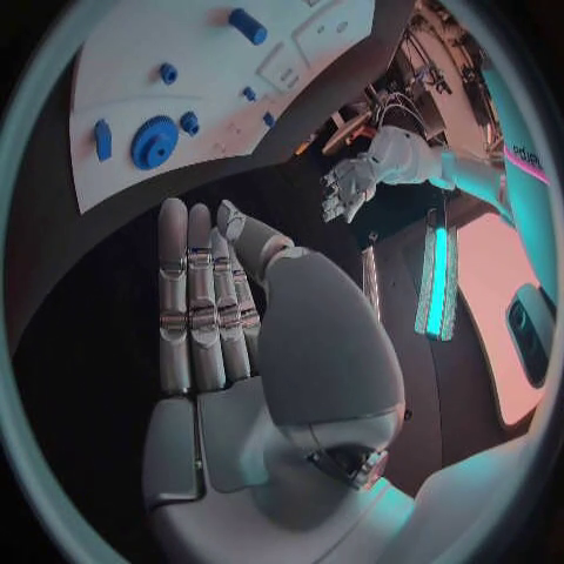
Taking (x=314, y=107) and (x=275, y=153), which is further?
(x=275, y=153)

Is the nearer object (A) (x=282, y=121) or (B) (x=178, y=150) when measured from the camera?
(B) (x=178, y=150)

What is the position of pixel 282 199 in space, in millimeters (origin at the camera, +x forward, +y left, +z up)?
(1251, -41, 557)

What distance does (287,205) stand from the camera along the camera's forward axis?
1.278m

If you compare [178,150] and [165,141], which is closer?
[165,141]

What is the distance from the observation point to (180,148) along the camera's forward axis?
0.175 meters

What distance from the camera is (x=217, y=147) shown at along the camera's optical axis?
24.8cm

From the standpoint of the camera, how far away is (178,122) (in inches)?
5.27

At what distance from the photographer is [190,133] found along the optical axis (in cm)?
14.6

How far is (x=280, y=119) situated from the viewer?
0.320 meters

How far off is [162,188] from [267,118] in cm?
23.6

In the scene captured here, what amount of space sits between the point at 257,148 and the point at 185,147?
10.62 inches

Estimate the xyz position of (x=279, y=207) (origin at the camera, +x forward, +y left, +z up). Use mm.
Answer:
(1182, -11, 470)

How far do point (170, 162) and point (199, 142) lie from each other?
0.172 feet

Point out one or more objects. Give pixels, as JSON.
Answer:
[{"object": "gear", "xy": [153, 141]}, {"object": "board", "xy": [131, 60]}]

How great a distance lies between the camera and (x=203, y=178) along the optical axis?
0.313 metres

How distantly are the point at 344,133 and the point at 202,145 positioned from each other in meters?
1.681

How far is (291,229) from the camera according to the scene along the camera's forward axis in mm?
1214
